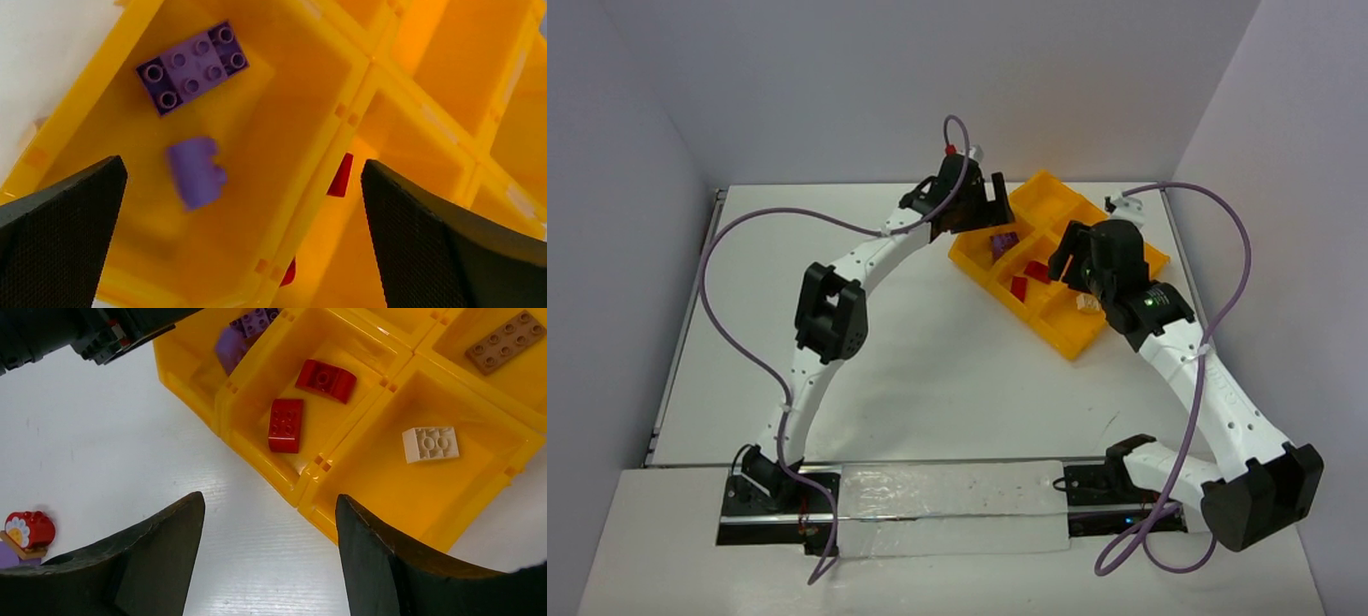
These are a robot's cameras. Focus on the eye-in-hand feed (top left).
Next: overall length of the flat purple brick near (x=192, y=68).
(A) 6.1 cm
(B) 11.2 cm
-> (A)
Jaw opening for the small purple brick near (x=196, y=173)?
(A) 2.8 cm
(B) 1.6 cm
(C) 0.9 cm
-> (A)
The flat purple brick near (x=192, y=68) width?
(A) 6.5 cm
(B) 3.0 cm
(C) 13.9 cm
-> (B)
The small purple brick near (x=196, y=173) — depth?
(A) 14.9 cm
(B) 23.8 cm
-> (B)
